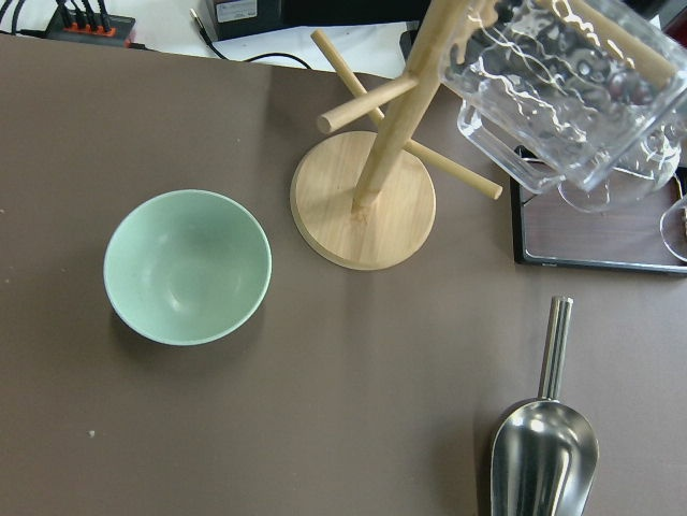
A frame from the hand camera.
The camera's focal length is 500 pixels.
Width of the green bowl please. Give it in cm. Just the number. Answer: 13.3
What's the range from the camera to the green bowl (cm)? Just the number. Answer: 45.4
